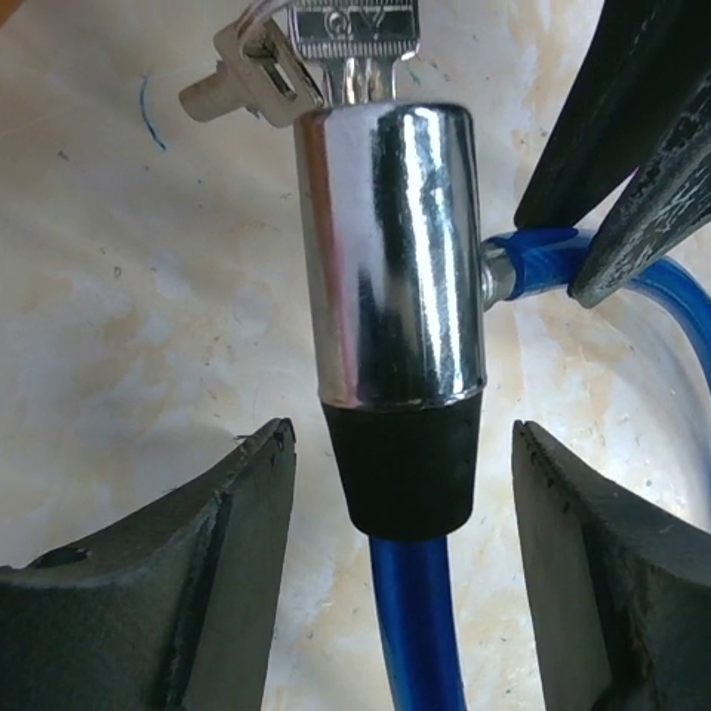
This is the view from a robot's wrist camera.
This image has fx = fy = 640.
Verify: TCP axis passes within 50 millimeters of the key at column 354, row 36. no
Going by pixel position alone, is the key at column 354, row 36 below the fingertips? no
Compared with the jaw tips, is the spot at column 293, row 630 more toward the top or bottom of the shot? bottom
